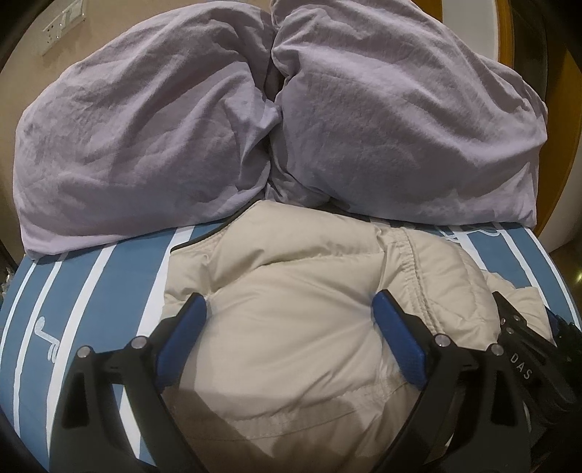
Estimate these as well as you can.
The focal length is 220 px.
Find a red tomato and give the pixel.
There isn't a red tomato in this view.
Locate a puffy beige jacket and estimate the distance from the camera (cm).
(291, 273), 11.1 centimeters
